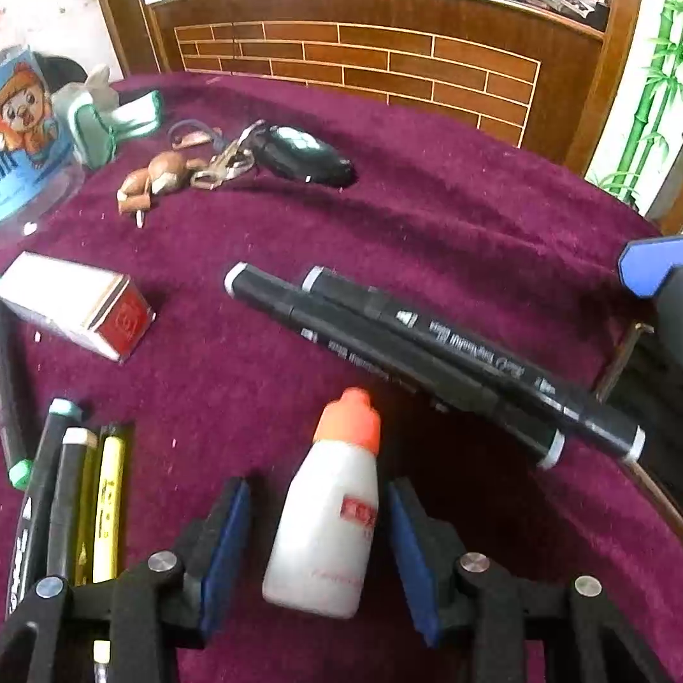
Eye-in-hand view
Tell me whether the black fob is left or right of the red-and-white box seen at <75, 306> in the image. -> right
Judging by the photo, is the small white glue bottle more to the left or more to the right than the red-and-white box seen at <75, 306>? -> right
Is the small white glue bottle more than 4 centimetres wide? Yes or no? -> no
In the camera image, is the small white glue bottle up or down from the red-and-white box seen at <75, 306>? -> down
